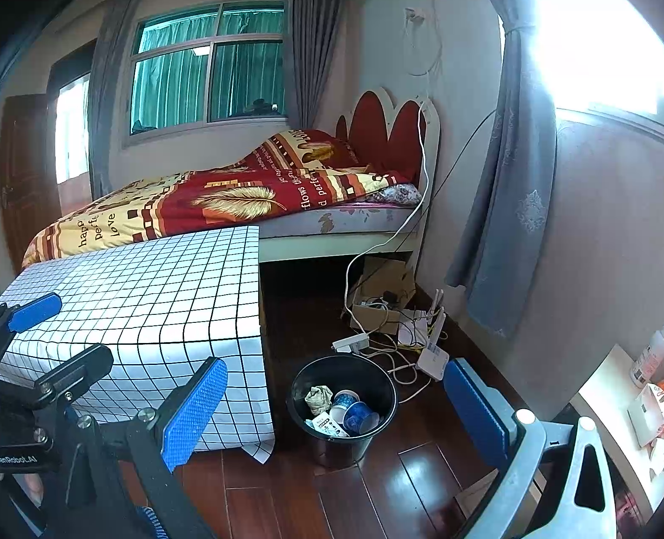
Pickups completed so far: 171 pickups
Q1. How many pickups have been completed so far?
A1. So far, 171 pickups have been completed.

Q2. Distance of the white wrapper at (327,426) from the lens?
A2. Approx. 52.2 centimeters.

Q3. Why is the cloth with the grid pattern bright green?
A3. It's actually white with dark lines.

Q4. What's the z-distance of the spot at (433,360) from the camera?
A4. Approx. 84.1 centimeters.

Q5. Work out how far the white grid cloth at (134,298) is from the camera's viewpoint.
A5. Approx. 43.5 centimeters.

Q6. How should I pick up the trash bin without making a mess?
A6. Hold it by the rim and keep it upright so the trash inside doesn't spill.

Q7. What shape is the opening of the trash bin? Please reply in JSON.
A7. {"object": "trash bin opening", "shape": "round"}

